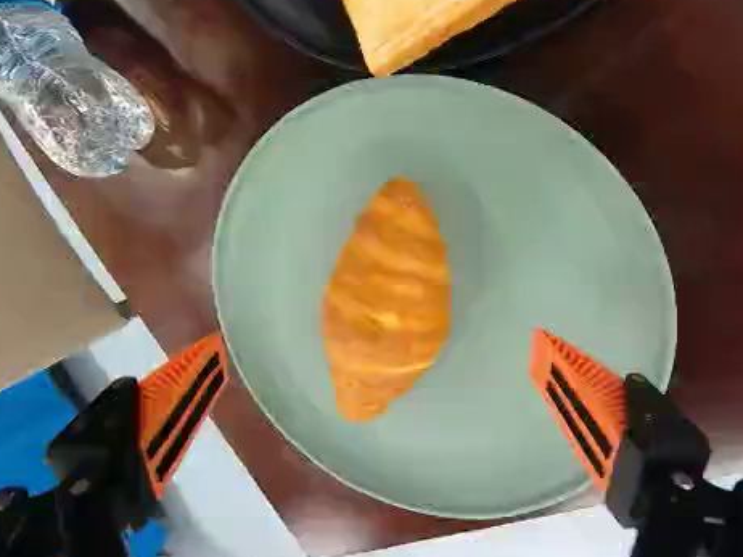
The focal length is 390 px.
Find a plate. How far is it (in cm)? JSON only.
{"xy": [557, 235], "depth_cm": 18.5}
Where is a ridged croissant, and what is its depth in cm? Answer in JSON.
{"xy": [389, 303], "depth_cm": 18.5}
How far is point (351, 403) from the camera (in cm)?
22.1
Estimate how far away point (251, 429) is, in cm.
31.0
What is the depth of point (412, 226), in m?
0.186
